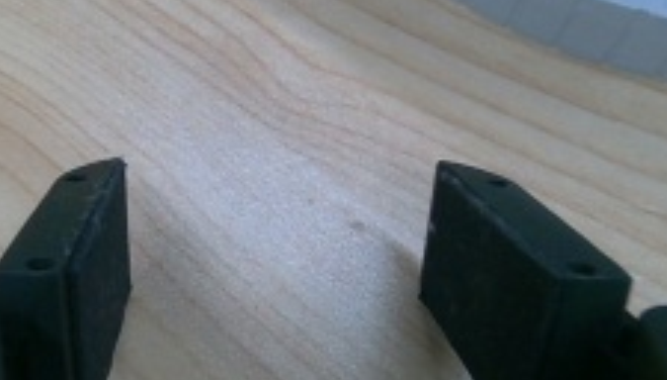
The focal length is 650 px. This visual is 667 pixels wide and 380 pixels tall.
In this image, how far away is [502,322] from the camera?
0.08 metres

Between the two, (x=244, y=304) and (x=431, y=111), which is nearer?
(x=244, y=304)

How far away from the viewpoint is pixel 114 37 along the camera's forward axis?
12.9 cm

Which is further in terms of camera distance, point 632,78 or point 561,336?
point 632,78

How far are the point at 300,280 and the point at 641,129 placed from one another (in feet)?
0.24

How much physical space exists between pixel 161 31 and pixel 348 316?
0.231 feet

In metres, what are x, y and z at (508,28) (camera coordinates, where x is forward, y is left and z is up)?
(0.142, -0.036, 0.034)

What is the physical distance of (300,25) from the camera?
136 millimetres

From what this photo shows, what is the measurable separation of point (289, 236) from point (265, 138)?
2.1 cm

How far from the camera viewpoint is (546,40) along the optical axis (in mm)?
140

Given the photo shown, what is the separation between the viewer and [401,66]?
0.440 feet

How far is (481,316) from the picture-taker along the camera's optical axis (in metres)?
0.08

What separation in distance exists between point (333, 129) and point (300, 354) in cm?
4.4

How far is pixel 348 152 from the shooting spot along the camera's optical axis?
4.83 inches

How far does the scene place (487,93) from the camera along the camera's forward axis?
13.3 cm

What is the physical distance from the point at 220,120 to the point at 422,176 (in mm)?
39

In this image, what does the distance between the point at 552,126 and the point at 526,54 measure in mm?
17

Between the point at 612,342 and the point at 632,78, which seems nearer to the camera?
the point at 612,342

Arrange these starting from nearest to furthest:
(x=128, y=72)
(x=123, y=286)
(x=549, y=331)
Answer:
(x=549, y=331), (x=123, y=286), (x=128, y=72)

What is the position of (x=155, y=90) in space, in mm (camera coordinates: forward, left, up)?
(124, 35, 20)

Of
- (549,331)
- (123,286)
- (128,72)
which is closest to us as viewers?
(549,331)

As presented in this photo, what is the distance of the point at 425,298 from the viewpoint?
0.11m

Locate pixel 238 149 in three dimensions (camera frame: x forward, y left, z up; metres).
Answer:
(0.120, 0.018, 0.007)
